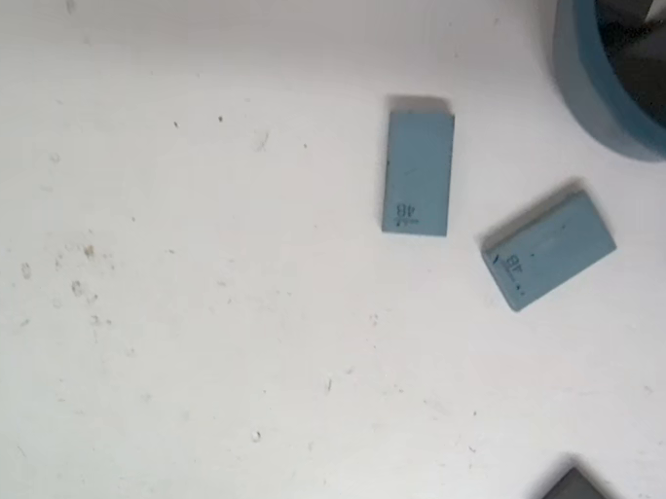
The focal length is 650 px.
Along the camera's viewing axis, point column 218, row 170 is 26.5 cm out.
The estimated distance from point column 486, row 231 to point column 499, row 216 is 0.7 cm.
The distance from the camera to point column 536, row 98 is 25.9 cm.
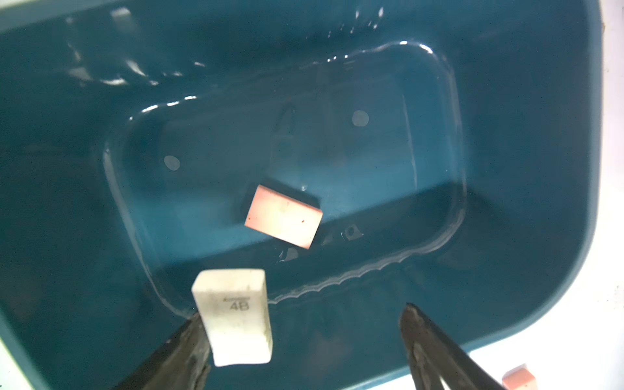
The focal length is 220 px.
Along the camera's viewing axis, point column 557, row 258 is 10.6 cm out.
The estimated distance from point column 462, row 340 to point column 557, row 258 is 6.0 cm.
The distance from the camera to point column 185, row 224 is 13.9 cm.
